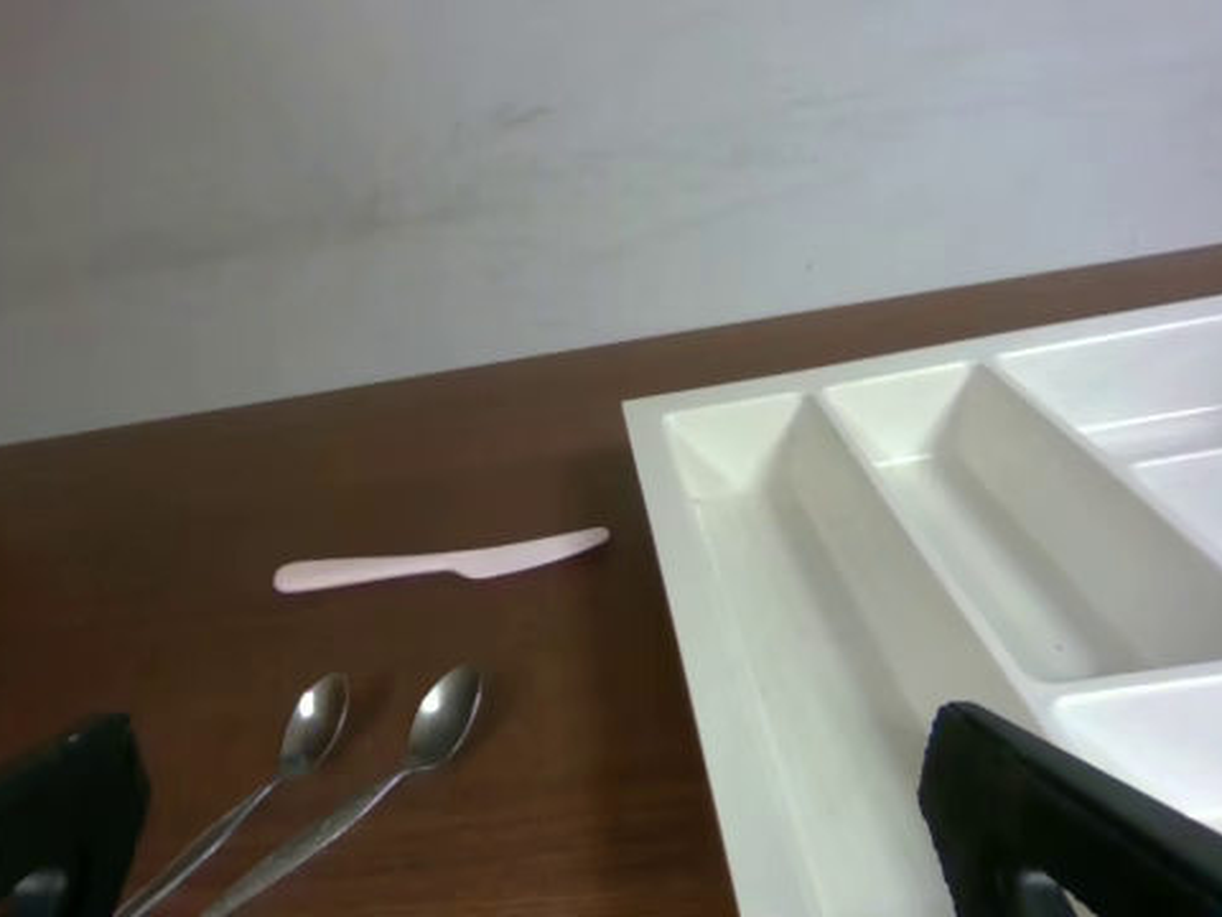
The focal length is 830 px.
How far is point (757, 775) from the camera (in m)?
0.23
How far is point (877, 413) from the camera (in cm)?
40.9
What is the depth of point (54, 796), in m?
0.08
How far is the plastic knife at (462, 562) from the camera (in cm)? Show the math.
Real size ≈ 17.0 cm
Edge pixels: (273, 584), (597, 547)
Apparent size = √((597 − 273)² + (584 − 547)²) = 326 px
Depth = focal length × real size ÷ apparent size = 830 × 17.0 ÷ 326 = 43.3 cm
